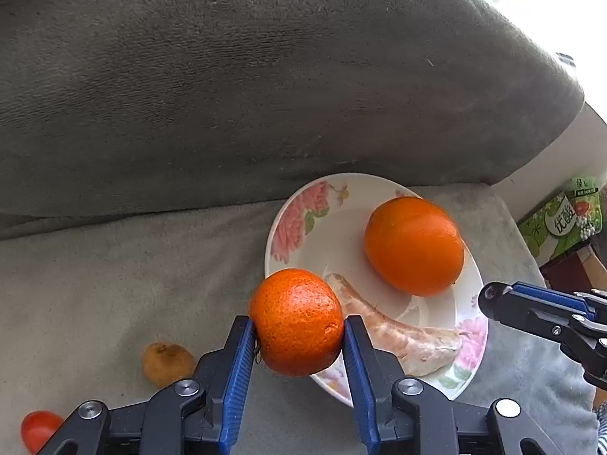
Choose right or left: where is the brown fruit seen at (167, 363) relative to the mandarin in the photo?
[A] left
[B] right
A
The flowered plate seen at (292, 219): which way does the brown fruit seen at (167, 363) have to move to get there, right or left?
[A] right
[B] left
A
Would you say the mandarin is closer to the viewer than the flowered plate seen at (292, 219), or farther from the viewer?
[A] farther
[B] closer
B
For grasp planning: is the width of the mandarin less than 1.5 centimetres?
[A] No
[B] Yes
A
On the screen, to get to the flowered plate seen at (292, 219), which vertical direction does the brown fruit seen at (167, 363) need to take?
[A] down
[B] up
B
Does the mandarin need to move down or up in the image so that it reaches the flowered plate seen at (292, 219)?
[A] down
[B] up
B
